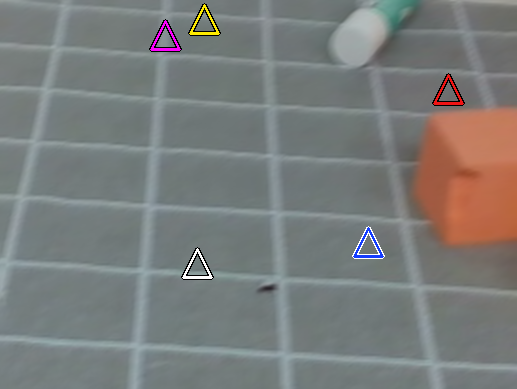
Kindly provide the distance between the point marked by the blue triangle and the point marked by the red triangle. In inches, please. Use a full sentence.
Measured in 3D, the distance from the point marked by the blue triangle to the point marked by the red triangle is 5.6 inches.
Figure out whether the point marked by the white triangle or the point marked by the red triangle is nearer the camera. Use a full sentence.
Between the point marked by the red triangle and the point marked by the white triangle, the one closer to the camera is the point marked by the white triangle.
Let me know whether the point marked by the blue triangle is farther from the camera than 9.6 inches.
yes
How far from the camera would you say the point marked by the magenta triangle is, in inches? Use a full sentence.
The point marked by the magenta triangle sits 23.6 inches from the camera.
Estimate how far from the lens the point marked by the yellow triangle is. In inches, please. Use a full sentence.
Looking through the camera, the point marked by the yellow triangle is about 24.3 inches away.
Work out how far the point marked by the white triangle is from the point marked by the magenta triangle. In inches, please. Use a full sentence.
The point marked by the white triangle and the point marked by the magenta triangle sit about 7.5 inches from each other.
